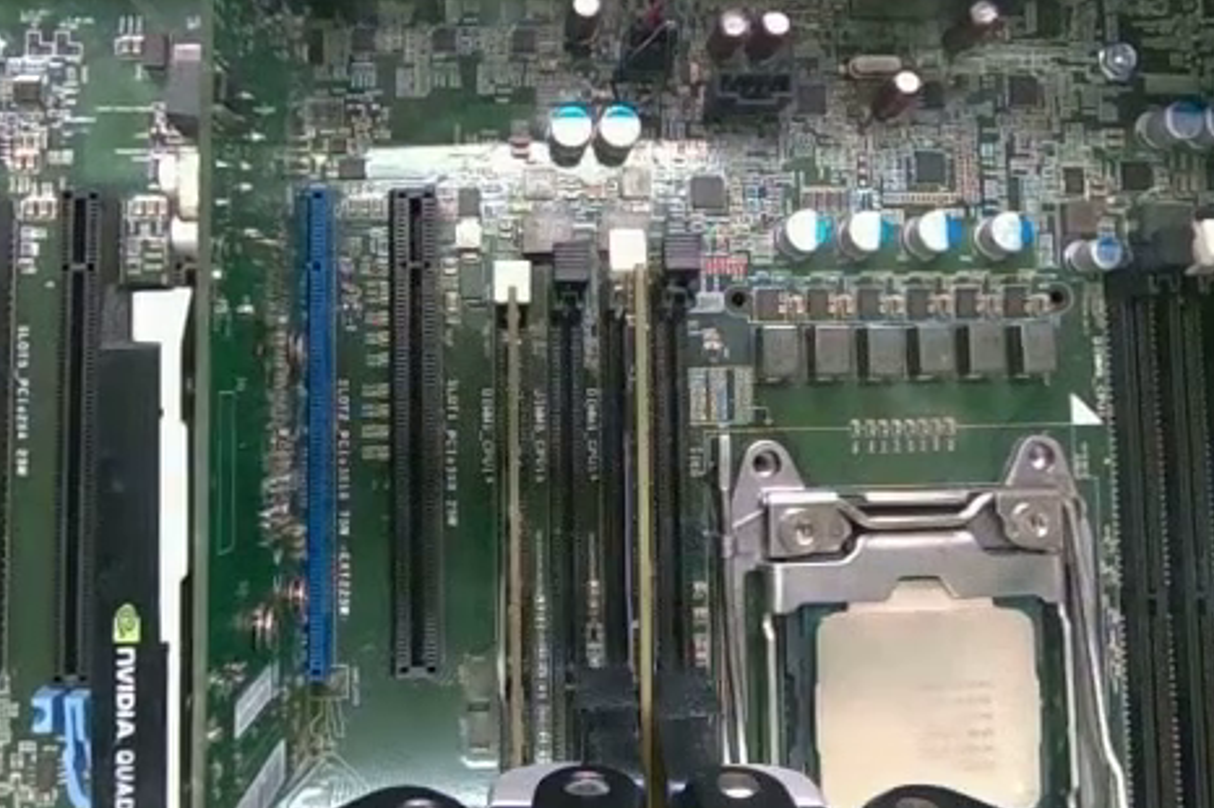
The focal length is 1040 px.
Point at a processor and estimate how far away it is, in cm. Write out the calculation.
Position in the image: (933, 697)
Edge pixels: (816, 706), (1039, 692)
Span in pixels = √((1039 - 816)² + (706 - 692)²) = 223 px
Physical span ≈ 4.3 cm
Depth = focal length × physical span / span in pixels = 1040 × 4.3 / 223 = 20.1 cm
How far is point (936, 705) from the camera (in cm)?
19.4
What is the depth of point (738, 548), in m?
0.199
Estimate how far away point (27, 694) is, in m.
0.190
